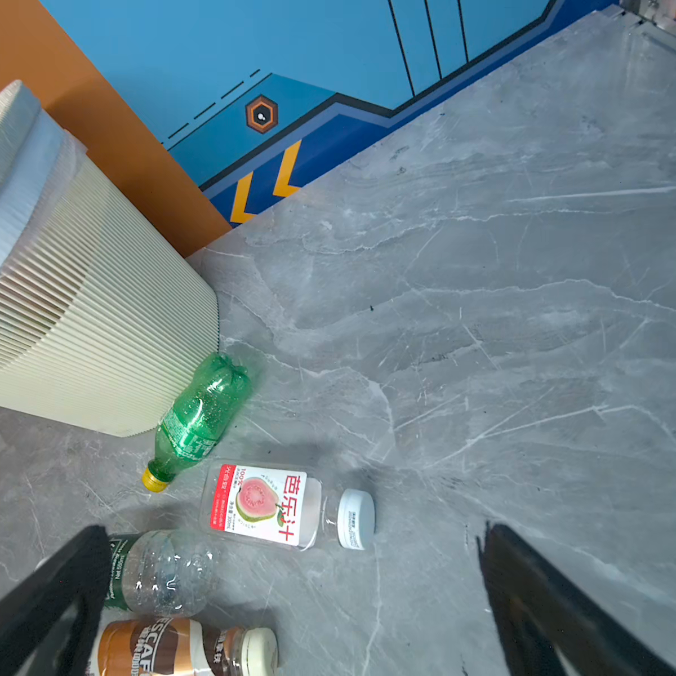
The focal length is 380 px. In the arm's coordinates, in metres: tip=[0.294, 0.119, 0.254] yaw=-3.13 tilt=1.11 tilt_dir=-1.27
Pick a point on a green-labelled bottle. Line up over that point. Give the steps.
Green-labelled bottle: at (214, 395)
Going straight down, the gripper lands at: (459, 571)
Error right in the picture ≈ -0.196 m
Error up in the picture ≈ 0.149 m
Picture right, in the arm's axes = (cos(yaw), sin(yaw)) = (cos(-3.13), sin(-3.13)) = (-1.000, -0.012)
Picture up, in the arm's axes = (-sin(yaw), cos(yaw)) = (0.012, -1.000)
Move = error right · picture right + error up · picture up = -0.196 · (-1.000, -0.012) + 0.149 · (0.012, -1.000) = (0.198, -0.147) m
New position = tip + move = (0.294, 0.119) + (0.198, -0.147) = (0.492, -0.028) m
Distance to move = √(0.198² + (-0.147)²) = 0.247 m
Lined up before moving (within 0.02 m)? 0.247 ≥ 0.02, so no
